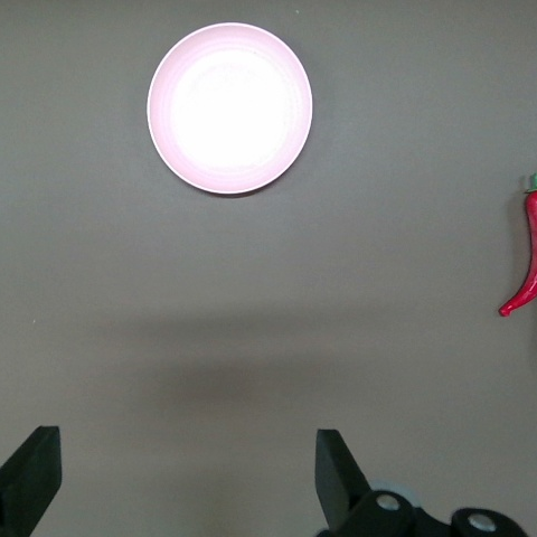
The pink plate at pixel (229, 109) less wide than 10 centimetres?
No.

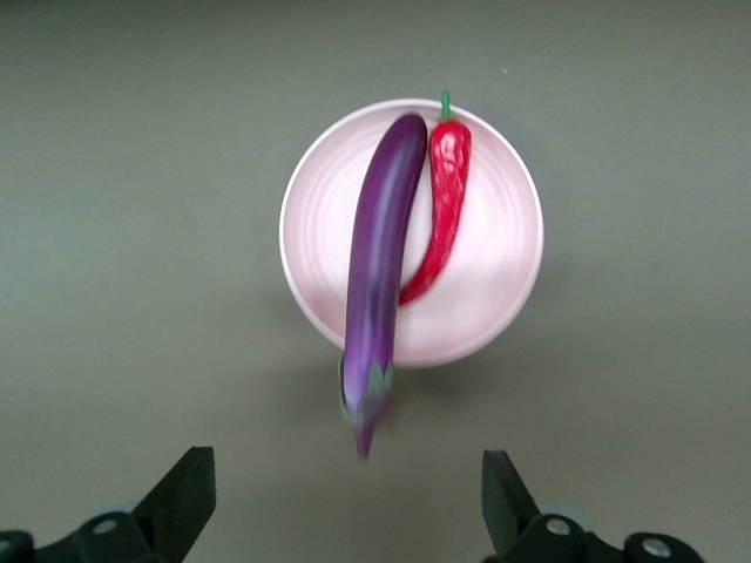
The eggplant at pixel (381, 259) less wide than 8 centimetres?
Yes.

